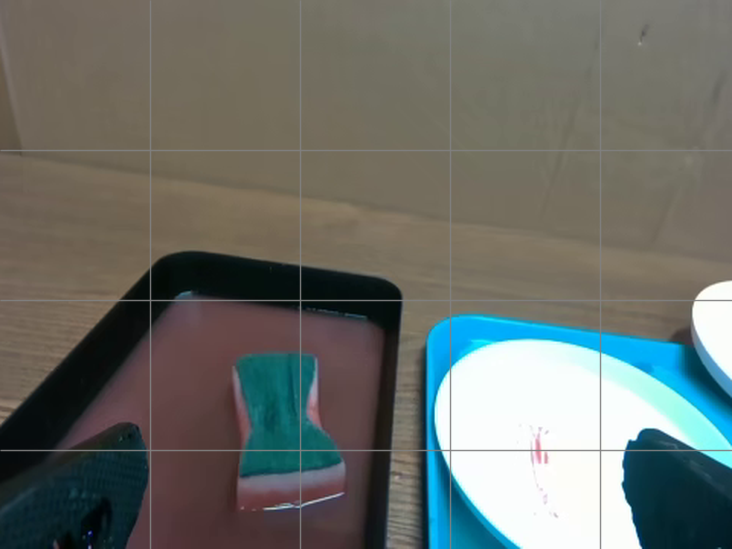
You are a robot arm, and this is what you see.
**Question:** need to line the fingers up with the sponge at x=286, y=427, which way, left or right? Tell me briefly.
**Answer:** Should be left.

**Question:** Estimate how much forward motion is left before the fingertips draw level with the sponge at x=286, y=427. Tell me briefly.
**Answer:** 136 mm forward.

